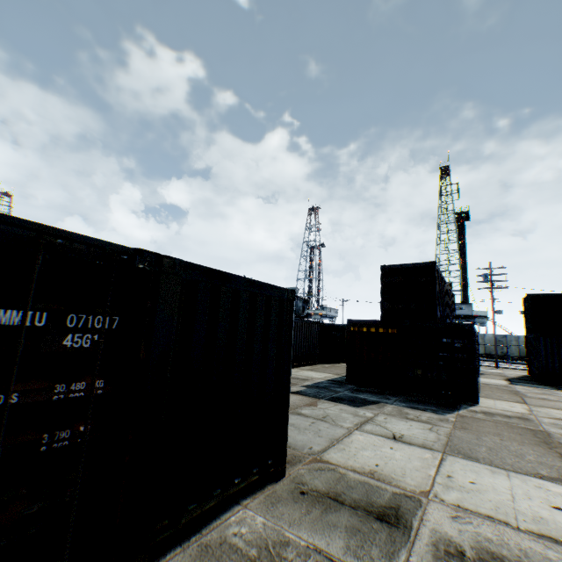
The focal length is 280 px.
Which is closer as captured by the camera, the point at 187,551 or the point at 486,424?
the point at 187,551

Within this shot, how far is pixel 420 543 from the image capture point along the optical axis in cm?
323

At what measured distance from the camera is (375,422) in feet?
24.7

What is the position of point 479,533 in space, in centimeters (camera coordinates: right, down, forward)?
(243, 310, 345)

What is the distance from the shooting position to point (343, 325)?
22312 mm

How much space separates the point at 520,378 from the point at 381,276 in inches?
549

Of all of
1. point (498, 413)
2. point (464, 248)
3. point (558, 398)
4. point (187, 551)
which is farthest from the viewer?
point (464, 248)

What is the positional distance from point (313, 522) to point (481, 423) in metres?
7.16

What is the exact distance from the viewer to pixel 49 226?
2.23 metres

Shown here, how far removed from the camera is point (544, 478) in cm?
500

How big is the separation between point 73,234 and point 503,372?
28.8m

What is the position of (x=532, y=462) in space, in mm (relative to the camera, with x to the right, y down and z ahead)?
(5047, 3637, 5637)

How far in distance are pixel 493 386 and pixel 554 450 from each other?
399 inches

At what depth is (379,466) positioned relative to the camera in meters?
5.04

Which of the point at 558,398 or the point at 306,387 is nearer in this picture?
the point at 306,387

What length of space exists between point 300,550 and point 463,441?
5462 millimetres

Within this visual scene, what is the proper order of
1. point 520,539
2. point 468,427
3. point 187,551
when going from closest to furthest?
point 187,551 → point 520,539 → point 468,427

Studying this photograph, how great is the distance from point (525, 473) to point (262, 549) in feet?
16.9

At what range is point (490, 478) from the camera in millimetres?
4875

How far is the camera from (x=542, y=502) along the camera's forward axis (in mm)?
4211

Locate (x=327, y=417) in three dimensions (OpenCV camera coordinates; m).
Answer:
(1.29, 3.76, 7.74)

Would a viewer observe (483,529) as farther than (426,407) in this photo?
No

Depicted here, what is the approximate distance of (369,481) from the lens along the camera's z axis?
4.50 m
